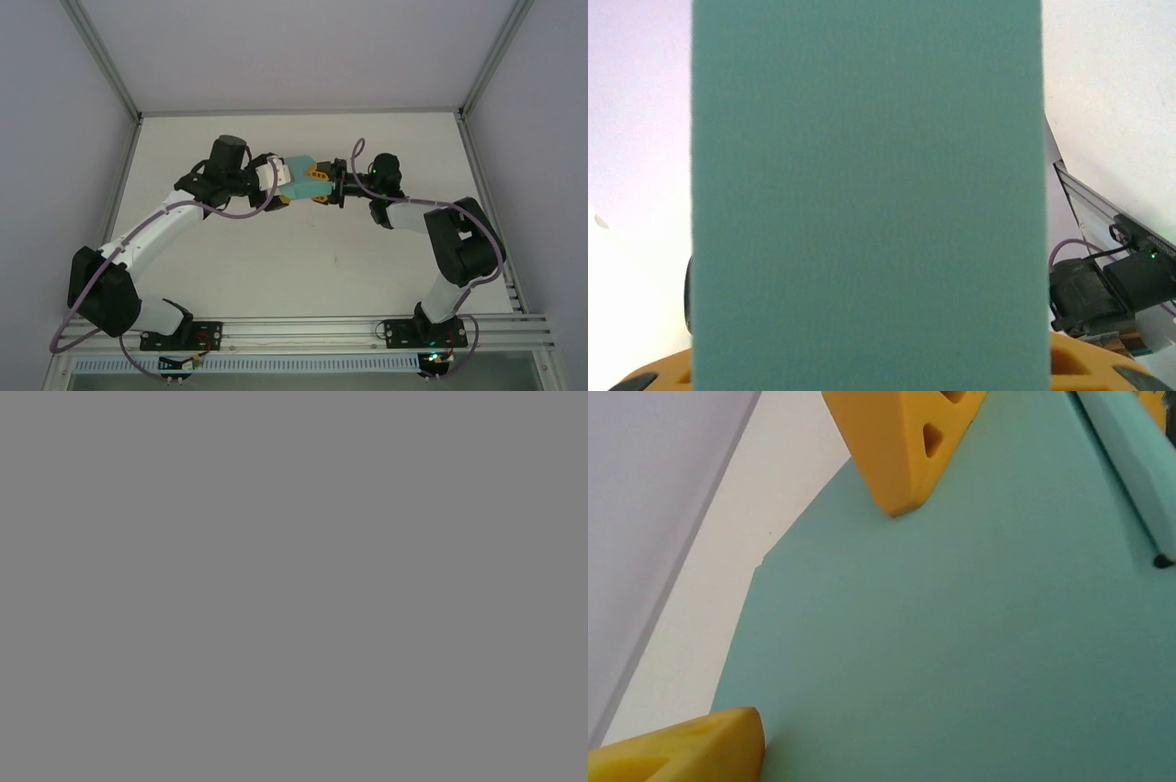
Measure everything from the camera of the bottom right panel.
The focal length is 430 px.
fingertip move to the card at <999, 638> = right by 9 mm / up by 35 mm / back by 15 mm
